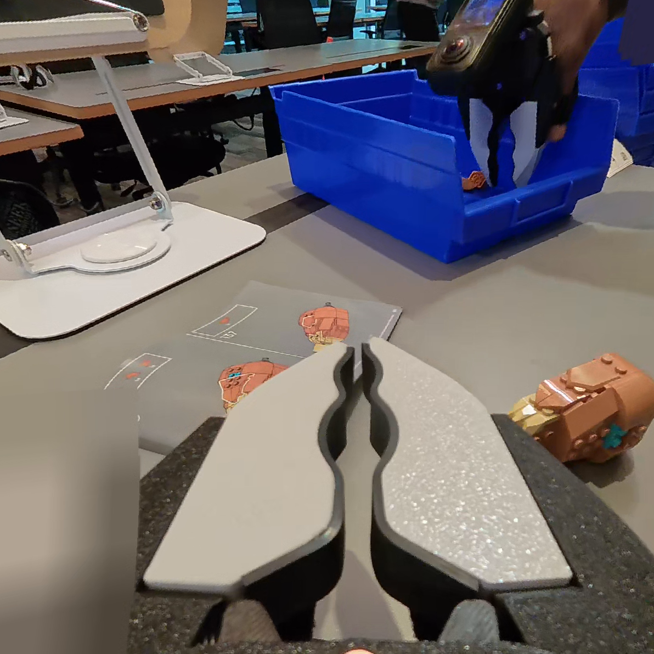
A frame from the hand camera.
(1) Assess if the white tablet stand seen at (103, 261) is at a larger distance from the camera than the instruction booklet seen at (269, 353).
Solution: yes
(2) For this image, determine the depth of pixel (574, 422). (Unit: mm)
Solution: About 180 millimeters from the camera.
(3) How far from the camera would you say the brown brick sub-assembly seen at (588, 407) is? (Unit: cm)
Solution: Looks like 18.1 centimeters.
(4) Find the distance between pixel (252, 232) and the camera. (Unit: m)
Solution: 0.452 meters, roughly.
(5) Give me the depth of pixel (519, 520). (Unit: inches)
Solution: About 2.6 inches from the camera.
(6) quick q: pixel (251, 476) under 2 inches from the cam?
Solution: no
